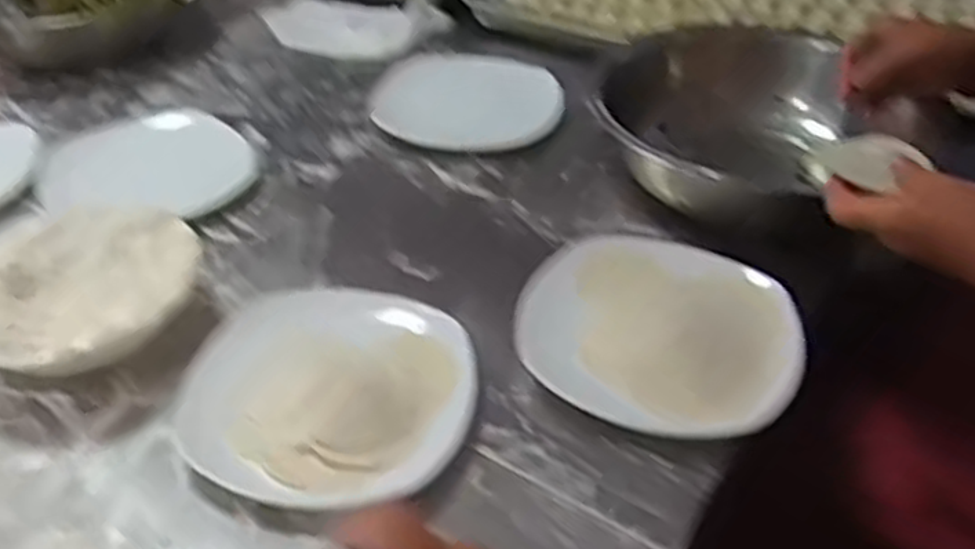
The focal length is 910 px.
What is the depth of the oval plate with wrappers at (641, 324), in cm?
63.1
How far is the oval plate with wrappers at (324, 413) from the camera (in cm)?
59.4
